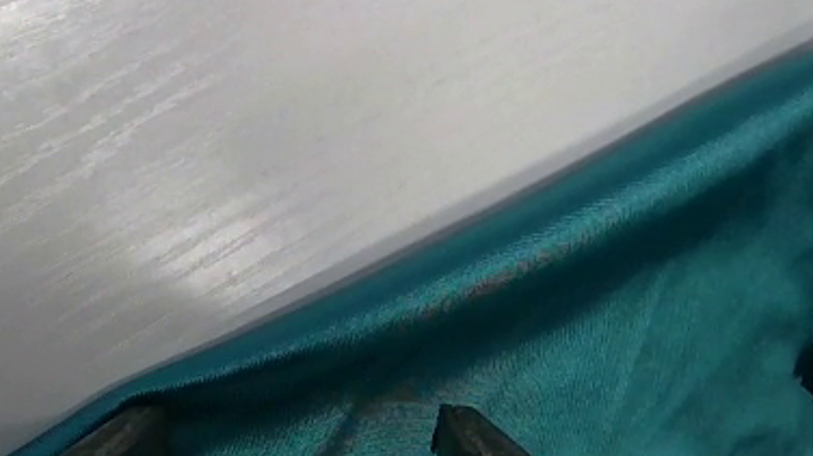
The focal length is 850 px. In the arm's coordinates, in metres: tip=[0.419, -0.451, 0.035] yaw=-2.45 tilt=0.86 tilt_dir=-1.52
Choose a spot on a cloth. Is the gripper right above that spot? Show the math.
Cloth: at (632, 314)
Going straight down, the gripper lands at: (260, 397)
Offset right in the image ≈ 0.113 m
Offset up in the image ≈ 0.001 m
Image right, in the arm's axes = (cos(yaw), sin(yaw)) = (cos(-2.45), sin(-2.45)) = (-0.770, -0.638)
Image up, in the arm's axes = (-sin(yaw), cos(yaw)) = (0.638, -0.770)
Move = offset right × image right + offset up × image up = 0.113 × (-0.770, -0.638) + 0.001 × (0.638, -0.770) = (-0.086, -0.073) m
New position = tip + move = (0.419, -0.451) + (-0.086, -0.073) = (0.333, -0.524) m
Length of the move = √((-0.086)² + (-0.073)²) = 0.113 m
Lined up (within 0.02 m)? 0.113 ≥ 0.02, so no
